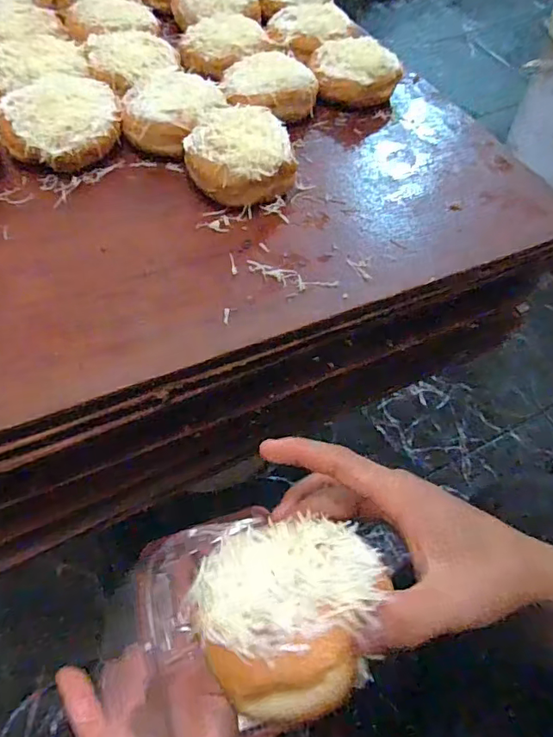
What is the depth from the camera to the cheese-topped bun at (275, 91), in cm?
48.7
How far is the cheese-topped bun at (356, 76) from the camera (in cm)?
52.5
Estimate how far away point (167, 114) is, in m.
0.438
